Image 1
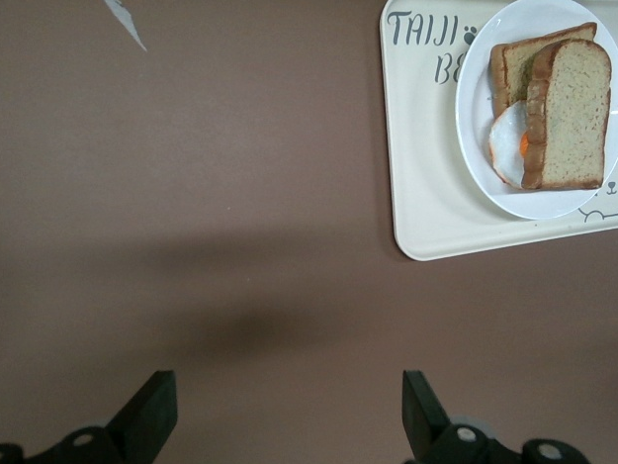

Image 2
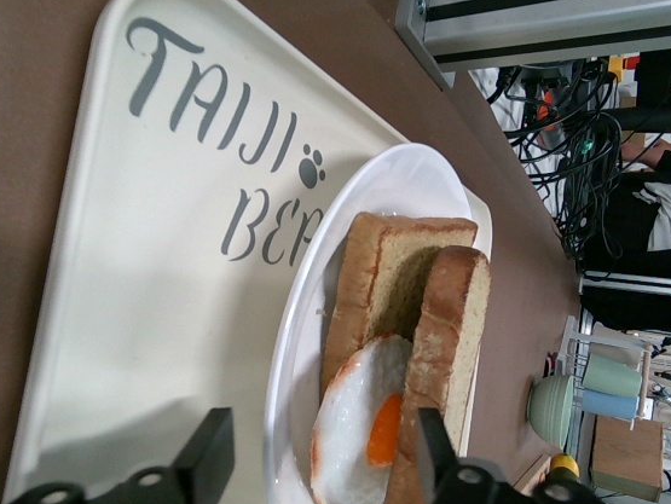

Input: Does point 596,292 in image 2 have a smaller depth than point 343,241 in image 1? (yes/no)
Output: No.
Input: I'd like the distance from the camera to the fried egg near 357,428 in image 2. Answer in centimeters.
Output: 20.7 cm.
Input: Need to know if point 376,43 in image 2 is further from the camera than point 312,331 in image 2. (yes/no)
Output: Yes.
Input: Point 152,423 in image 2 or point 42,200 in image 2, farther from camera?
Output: Point 152,423 in image 2.
